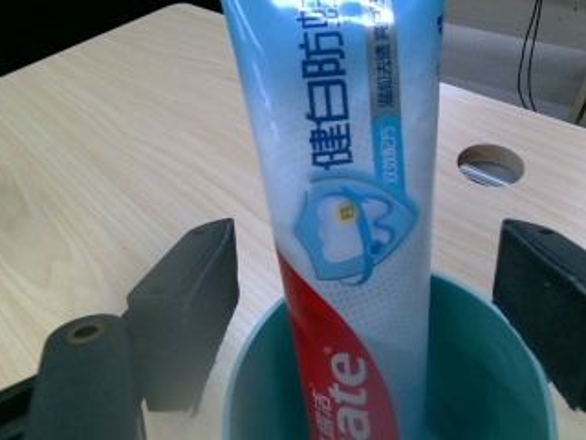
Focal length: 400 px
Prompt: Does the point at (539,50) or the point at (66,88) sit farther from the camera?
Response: The point at (539,50) is deeper.

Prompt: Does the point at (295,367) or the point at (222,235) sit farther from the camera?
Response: The point at (295,367) is deeper.

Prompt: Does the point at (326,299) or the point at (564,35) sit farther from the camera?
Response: The point at (564,35) is deeper.

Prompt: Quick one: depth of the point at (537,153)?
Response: I'd say 0.295 m.

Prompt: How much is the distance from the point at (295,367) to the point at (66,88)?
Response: Around 0.479 m, point to point.

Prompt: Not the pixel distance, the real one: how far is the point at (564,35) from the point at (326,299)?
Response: It comes to 1.413 m.

